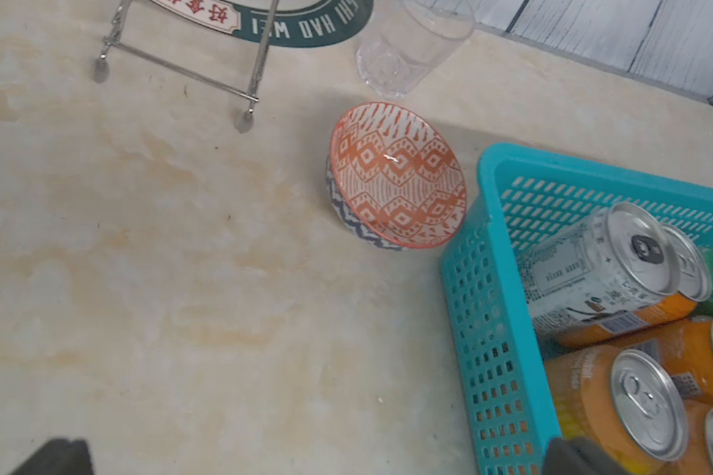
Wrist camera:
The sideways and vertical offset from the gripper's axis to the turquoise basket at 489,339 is 12.3 cm to the right and 15.0 cm down.
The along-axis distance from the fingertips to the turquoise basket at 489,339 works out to 17.7 cm.
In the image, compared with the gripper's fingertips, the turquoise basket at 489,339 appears higher.
